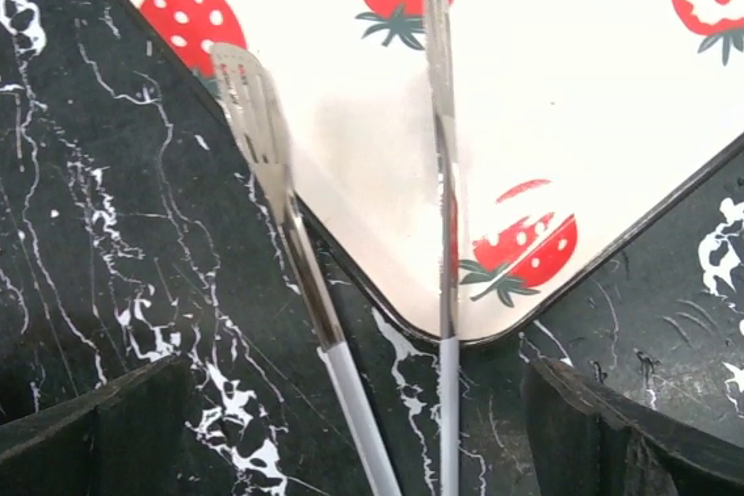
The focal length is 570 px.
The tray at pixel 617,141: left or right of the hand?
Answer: right
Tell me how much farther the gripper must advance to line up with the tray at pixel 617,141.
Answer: 5.2 in
